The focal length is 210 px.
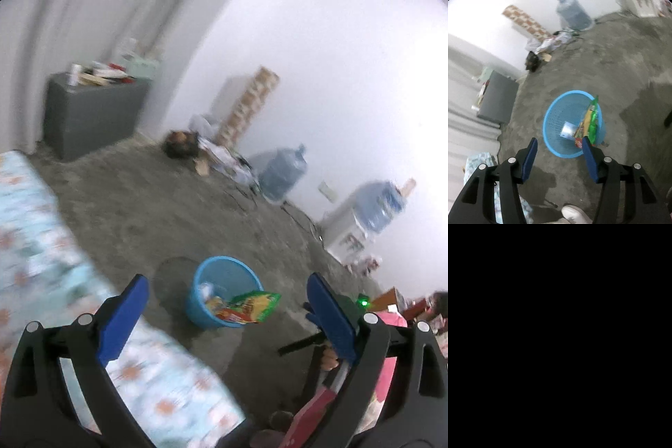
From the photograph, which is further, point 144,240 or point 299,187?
point 299,187

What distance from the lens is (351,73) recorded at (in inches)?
40.31

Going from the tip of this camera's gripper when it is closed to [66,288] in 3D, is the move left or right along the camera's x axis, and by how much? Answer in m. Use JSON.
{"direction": "left", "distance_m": 0.189}

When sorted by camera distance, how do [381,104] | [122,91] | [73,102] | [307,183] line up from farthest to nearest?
[307,183], [381,104], [122,91], [73,102]

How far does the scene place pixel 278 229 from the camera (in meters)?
1.415

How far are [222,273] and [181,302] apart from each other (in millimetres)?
202

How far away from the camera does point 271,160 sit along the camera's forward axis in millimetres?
1619

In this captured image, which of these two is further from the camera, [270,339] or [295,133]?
[295,133]

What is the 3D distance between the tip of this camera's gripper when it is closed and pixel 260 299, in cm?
54.4

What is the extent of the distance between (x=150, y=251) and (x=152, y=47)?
1.175m

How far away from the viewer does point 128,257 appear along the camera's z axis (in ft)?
2.529

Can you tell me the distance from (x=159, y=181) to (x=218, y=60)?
938mm

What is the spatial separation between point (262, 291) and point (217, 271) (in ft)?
0.604

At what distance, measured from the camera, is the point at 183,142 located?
1270 millimetres

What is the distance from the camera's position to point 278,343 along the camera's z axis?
82.9 cm

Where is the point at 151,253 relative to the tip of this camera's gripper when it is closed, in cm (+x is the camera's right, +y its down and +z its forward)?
(-30.3, 9.0, 70.7)

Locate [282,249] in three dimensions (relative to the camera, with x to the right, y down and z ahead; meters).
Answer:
(0.368, 0.160, 1.294)

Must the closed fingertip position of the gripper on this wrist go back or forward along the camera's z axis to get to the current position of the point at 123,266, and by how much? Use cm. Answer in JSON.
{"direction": "forward", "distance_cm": 60.6}

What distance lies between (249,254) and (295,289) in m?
0.338

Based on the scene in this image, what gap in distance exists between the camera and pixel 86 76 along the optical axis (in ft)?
2.237

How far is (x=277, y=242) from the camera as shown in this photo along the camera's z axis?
1309 mm

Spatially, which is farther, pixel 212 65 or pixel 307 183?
pixel 307 183

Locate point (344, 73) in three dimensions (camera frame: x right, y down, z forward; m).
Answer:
(0.862, -1.081, 1.047)

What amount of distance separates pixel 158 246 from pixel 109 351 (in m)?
0.847

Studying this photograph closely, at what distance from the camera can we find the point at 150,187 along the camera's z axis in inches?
42.23

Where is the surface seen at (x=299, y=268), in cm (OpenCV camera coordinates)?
(47.6, 28.2, 125.5)

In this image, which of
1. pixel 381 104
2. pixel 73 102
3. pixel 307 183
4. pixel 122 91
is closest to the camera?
pixel 73 102
